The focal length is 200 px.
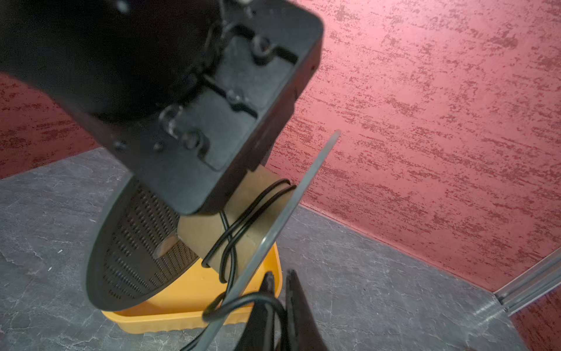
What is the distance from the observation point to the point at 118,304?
5.24 inches

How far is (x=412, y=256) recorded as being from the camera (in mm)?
566

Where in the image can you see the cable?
(243,218)

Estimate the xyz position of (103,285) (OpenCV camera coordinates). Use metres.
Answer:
(-0.101, 0.063, 0.115)

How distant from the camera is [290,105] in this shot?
0.215 ft

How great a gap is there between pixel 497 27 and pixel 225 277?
54.6 cm

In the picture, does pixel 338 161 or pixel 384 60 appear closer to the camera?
pixel 384 60

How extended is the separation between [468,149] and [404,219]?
0.208 m

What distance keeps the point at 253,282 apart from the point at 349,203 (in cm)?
33.6

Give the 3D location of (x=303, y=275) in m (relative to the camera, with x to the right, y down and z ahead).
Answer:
(0.055, 0.201, 0.406)

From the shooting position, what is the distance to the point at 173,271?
17.8cm

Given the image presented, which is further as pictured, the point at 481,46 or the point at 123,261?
the point at 481,46

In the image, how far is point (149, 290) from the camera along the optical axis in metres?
0.159

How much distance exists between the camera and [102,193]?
1.422 ft

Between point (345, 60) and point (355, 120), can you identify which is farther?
point (355, 120)

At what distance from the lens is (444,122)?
0.413 metres

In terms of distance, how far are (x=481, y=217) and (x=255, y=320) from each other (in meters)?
0.636

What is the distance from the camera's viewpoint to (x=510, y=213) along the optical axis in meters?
0.445
